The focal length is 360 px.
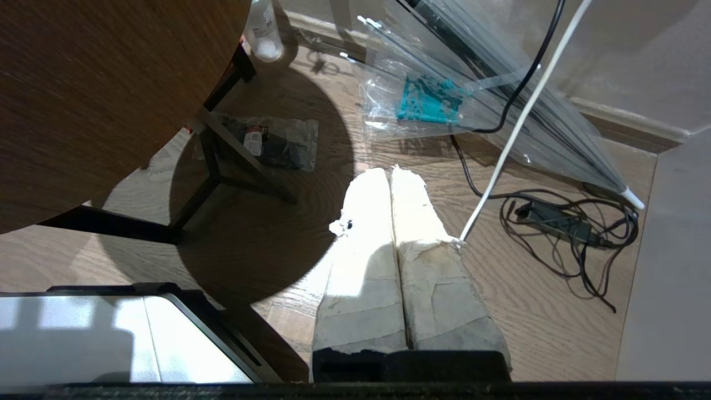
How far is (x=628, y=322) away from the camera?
610 millimetres

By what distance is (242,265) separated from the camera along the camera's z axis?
0.65 m

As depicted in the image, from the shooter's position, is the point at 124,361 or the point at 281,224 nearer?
the point at 124,361

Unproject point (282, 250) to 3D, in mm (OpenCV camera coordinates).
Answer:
(-133, 85, 652)

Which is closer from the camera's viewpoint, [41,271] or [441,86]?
[441,86]

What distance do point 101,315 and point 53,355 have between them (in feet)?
0.21

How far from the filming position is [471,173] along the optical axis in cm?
66.5

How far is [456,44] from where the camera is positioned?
0.46m

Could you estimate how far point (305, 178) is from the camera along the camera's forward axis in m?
0.68

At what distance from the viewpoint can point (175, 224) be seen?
2.028 feet

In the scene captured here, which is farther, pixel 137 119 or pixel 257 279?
pixel 257 279

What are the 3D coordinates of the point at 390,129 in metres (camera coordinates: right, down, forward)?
(0.054, -0.114, 0.554)

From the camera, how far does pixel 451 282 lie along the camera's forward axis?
0.08m

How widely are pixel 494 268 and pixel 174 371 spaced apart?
0.52 meters

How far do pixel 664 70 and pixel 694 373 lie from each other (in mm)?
411

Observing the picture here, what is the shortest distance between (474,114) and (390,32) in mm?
169

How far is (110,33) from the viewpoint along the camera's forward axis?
6.11 inches

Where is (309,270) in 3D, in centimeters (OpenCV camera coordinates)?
(-8.2, 12.1, 64.4)

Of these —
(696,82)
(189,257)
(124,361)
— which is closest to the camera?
(124,361)

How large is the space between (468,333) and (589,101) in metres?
0.69

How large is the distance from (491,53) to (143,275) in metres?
0.68

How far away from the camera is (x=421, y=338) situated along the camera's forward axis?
0.07 metres

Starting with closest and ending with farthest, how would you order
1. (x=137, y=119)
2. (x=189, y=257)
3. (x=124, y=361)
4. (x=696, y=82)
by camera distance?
(x=137, y=119) → (x=124, y=361) → (x=696, y=82) → (x=189, y=257)
